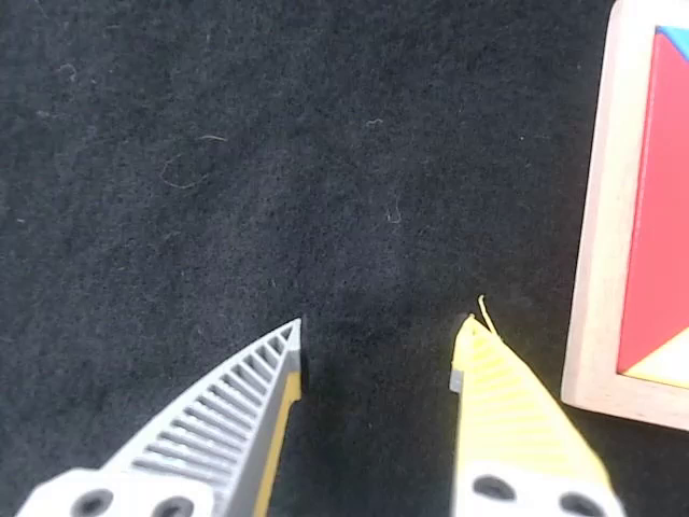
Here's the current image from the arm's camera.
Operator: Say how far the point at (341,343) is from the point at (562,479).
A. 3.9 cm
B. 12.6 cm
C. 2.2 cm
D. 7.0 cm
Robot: D
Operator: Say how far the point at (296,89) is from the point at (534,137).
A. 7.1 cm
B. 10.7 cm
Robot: A
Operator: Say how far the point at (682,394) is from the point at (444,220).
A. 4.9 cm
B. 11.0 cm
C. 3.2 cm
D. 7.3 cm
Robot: D
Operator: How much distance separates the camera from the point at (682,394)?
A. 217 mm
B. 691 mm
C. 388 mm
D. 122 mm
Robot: D
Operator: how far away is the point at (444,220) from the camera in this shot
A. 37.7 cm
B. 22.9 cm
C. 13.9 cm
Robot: C
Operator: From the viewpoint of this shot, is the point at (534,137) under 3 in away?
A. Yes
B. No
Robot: B
